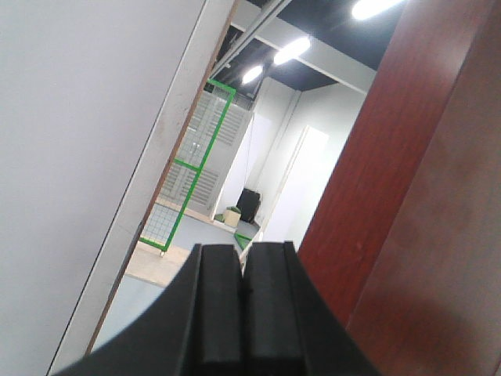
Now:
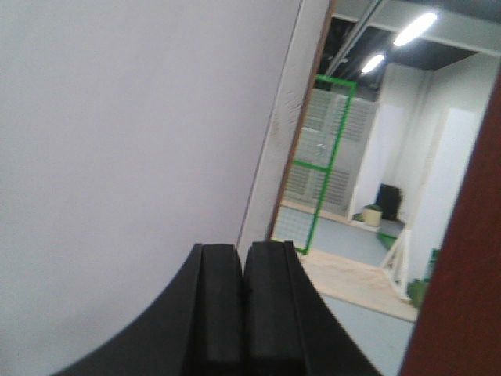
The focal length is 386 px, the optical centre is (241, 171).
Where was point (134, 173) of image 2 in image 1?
out of view
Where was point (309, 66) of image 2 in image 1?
[202, 73]
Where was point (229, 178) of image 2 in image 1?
[104, 172]
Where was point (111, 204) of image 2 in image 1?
out of view
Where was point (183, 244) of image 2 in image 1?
[40, 236]
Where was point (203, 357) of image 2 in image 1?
on the gripper
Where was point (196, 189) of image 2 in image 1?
[63, 179]
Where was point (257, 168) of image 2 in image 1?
[137, 164]
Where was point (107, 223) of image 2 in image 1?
out of view
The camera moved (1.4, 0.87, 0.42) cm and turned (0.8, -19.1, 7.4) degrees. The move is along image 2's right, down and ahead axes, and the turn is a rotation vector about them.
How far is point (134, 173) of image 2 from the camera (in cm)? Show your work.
Match in image 1: out of view, so can't triangulate
Depth by eye ≈ 51.7 cm
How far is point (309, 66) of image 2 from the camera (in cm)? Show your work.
Match in image 1: (202, 73)
Lens distortion: small
With the camera's turn undone = (202, 73) rotated by (-0.8, 19.1, -7.4) degrees = (320, 75)
Disparity in x = 320 - 309 = 11 px
Pixels from centre = 320 - 241 = 79 px
Depth = (focal length · move right - pixels from centre · move ahead) / disparity = (386 · 1.4 - 79 · 0.42) / 11 = (540.4 - 33.18) / 11 = 507.22 / 11 = 46.1 cm
